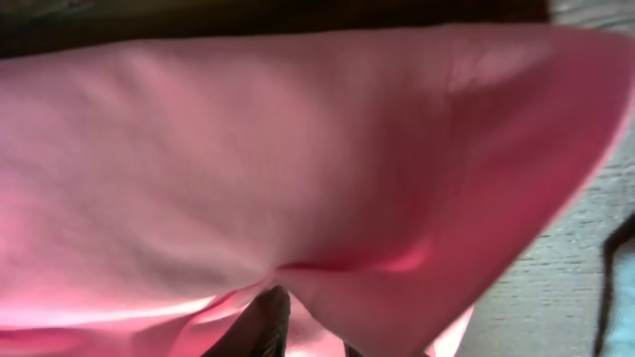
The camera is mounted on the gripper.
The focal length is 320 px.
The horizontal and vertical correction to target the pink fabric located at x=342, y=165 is 0.6 cm to the right and 4.5 cm up.
